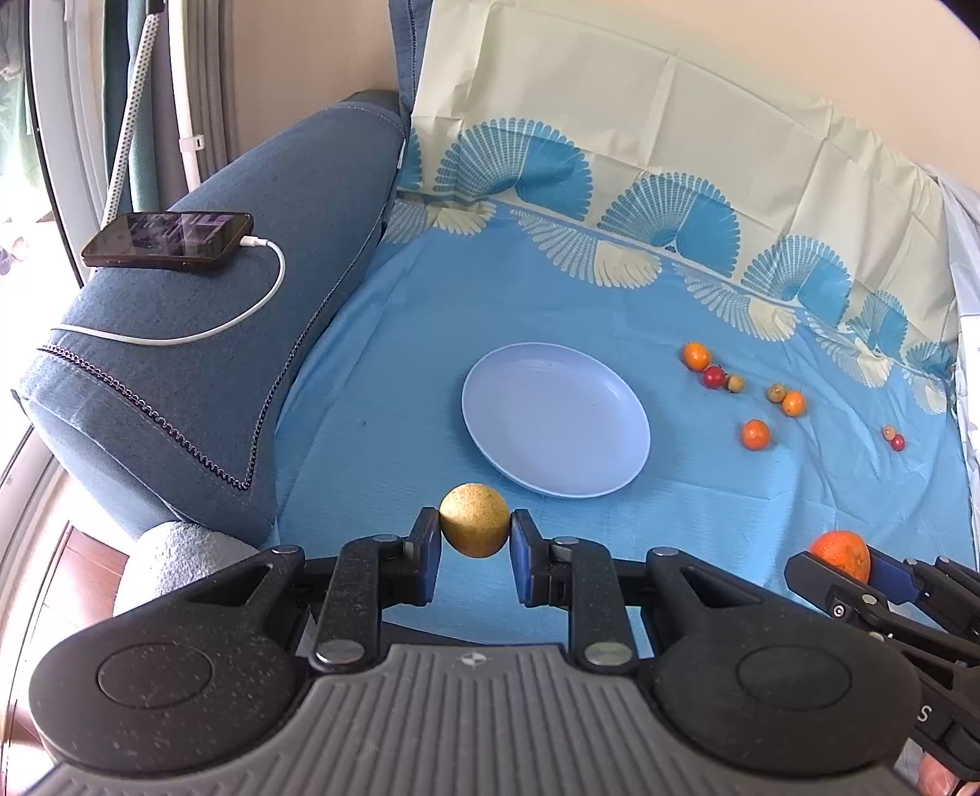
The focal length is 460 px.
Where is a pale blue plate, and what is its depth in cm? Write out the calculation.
Position in the image: (554, 420)
Opposite edges: (463, 385), (648, 456)
Size in pixels = √((648 - 463)² + (456 - 385)²) = 198 px
Physical size ≈ 19.7 cm
Depth = focal length × physical size / size in pixels = 460 × 19.7 / 198 = 45.8 cm
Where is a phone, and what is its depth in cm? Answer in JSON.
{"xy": [168, 239], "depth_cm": 29.3}
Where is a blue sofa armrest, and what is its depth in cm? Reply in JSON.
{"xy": [205, 348], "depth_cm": 27.8}
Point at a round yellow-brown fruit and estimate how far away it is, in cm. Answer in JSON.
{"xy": [474, 520], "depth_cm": 13.2}
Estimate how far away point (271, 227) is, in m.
0.368
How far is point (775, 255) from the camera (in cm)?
68.7
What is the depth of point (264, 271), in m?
0.326
